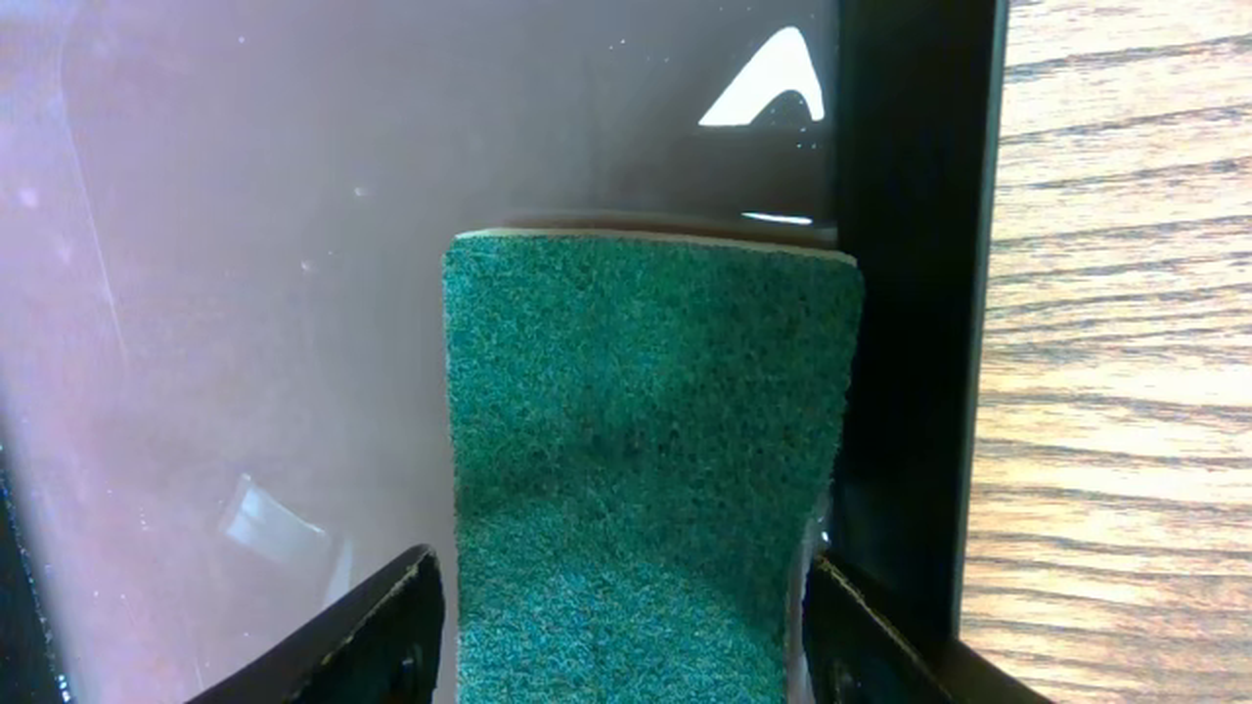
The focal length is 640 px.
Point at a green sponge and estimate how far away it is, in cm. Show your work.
Location: (650, 349)
Endpoints: (456, 467), (830, 467)
Span in the image = 830 − 456 = 374 px
Real span ≈ 5.1 cm
Depth = focal length × real span ÷ span in the image = 640 × 5.1 ÷ 374 = 8.7 cm
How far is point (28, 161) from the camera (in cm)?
11.8
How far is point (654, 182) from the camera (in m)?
0.106
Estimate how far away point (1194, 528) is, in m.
0.110
